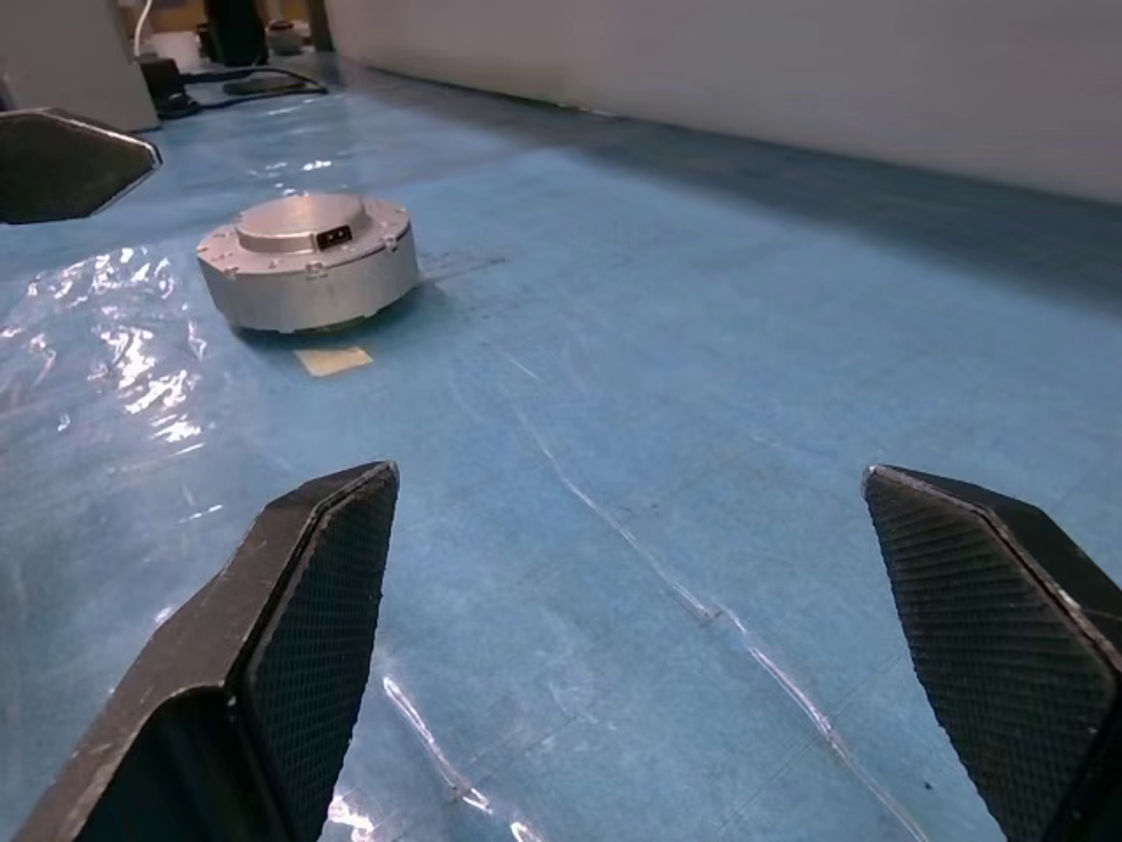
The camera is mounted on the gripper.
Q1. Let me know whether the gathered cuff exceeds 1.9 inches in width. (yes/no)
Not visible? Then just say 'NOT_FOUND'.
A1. NOT_FOUND

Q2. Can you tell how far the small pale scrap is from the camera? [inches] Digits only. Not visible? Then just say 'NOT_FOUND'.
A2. 11.4

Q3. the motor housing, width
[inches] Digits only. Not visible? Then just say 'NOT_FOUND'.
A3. 3.7

